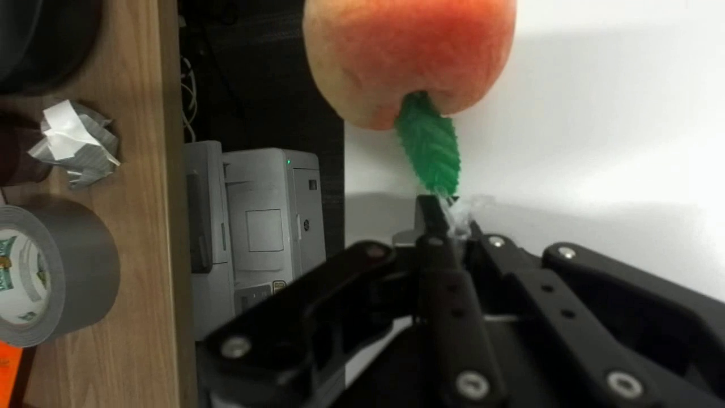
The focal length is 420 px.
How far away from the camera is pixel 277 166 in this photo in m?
0.88

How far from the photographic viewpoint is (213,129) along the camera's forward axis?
1.15 metres

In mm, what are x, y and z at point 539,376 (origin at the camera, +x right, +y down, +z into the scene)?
(33, 33, 79)

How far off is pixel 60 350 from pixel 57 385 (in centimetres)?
3.4

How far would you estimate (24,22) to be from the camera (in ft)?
1.09

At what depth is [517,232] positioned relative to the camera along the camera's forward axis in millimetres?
174

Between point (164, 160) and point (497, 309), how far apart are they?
305mm

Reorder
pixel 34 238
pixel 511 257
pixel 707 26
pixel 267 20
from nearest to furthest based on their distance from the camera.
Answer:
pixel 511 257 → pixel 707 26 → pixel 34 238 → pixel 267 20

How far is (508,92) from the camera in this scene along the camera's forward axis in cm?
17.1

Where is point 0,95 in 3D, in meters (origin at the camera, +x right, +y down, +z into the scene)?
(-0.290, -0.088, 0.332)

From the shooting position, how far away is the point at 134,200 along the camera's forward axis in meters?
0.34

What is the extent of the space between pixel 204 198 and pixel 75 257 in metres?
0.53

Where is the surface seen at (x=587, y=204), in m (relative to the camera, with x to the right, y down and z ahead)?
(0.088, 0.000, 0.165)

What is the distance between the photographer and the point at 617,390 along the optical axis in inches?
2.63

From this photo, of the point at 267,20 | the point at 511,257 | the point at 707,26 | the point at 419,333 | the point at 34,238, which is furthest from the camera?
the point at 267,20

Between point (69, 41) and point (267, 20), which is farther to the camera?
point (267, 20)

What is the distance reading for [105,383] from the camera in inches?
14.48

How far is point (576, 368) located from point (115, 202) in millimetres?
372

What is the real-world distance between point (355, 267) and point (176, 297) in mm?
286

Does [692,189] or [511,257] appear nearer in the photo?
[511,257]

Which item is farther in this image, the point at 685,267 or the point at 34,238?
the point at 34,238

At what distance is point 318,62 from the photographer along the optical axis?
0.14 metres

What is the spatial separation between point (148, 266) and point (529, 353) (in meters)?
0.34
